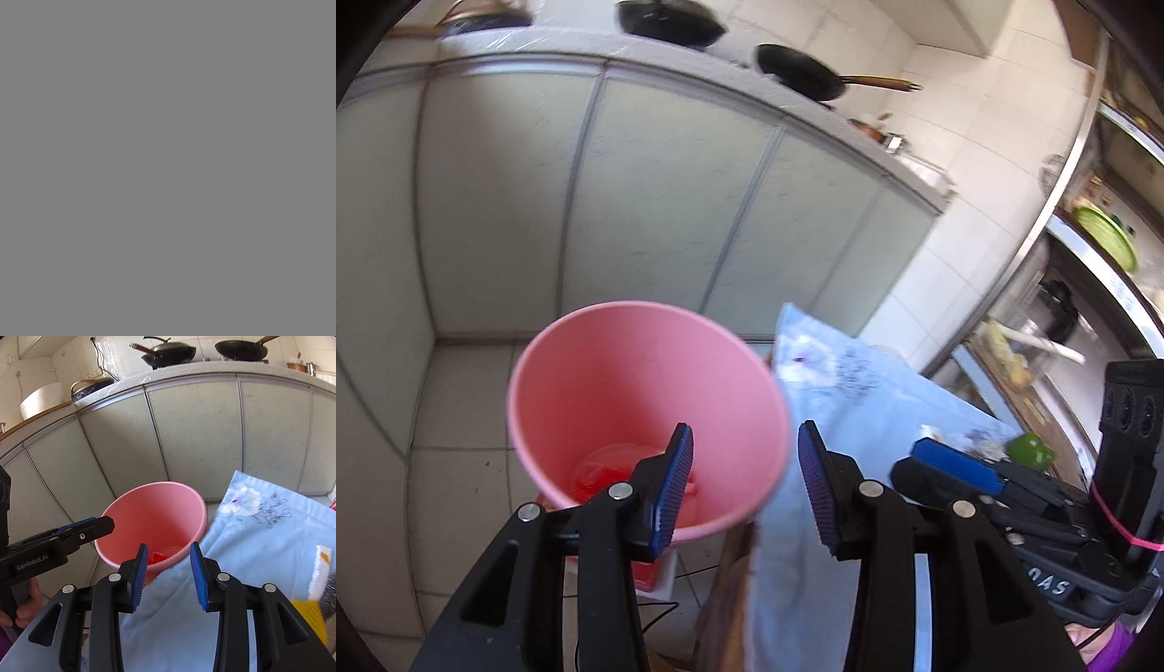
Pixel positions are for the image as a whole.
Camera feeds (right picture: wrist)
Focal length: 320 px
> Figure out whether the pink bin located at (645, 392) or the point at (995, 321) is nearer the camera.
pink bin located at (645, 392)
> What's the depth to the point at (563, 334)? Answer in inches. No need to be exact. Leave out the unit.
10
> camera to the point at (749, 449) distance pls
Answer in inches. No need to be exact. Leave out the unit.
11
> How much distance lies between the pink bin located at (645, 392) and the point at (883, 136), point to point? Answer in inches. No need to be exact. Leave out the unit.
52
